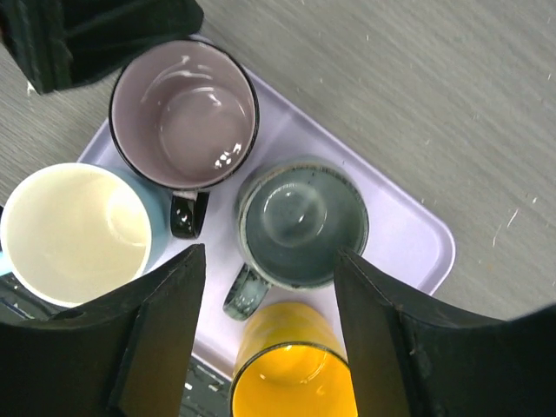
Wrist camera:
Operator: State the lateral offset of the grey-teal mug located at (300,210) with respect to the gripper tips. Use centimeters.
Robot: right: 2.4 cm
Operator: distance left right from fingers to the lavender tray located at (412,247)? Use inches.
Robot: right: 4.9 in
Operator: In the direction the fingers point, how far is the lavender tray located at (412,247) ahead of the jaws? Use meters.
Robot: 0.088 m
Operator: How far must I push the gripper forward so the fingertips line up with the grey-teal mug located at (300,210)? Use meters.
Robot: 0.102 m
